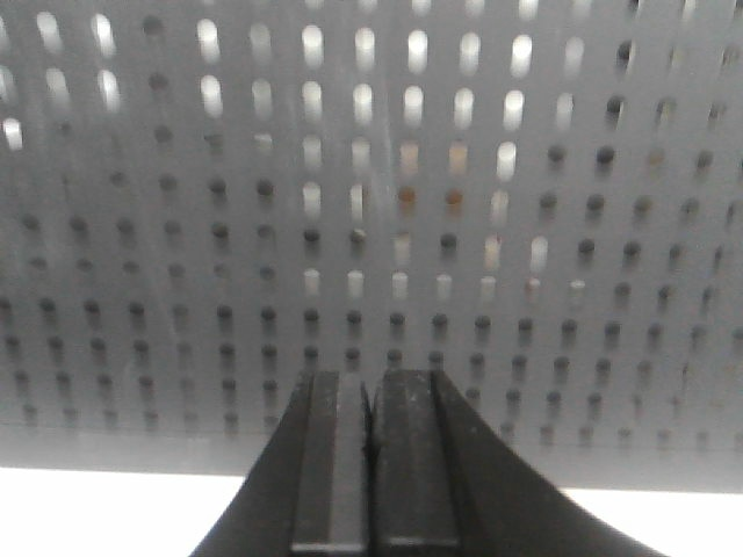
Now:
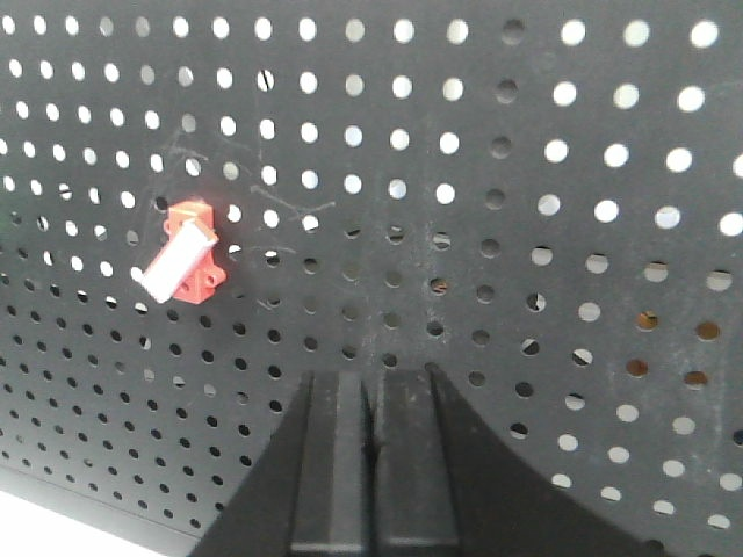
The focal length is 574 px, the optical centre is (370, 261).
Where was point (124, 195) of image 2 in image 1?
out of view
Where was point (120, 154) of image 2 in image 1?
out of view
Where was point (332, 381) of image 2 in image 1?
on the gripper
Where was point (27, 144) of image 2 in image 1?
out of view
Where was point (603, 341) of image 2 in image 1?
[278, 75]
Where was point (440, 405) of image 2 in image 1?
on the gripper
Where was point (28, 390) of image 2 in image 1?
out of view
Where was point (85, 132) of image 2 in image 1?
out of view
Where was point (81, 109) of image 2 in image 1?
out of view
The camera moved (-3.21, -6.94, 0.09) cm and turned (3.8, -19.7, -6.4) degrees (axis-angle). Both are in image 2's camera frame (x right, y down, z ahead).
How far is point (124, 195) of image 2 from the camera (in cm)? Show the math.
Same point in image 1: out of view, so can't triangulate
Depth ≈ 23.0 cm
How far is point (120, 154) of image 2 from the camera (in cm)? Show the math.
Same point in image 1: out of view, so can't triangulate
Depth ≈ 22.4 cm
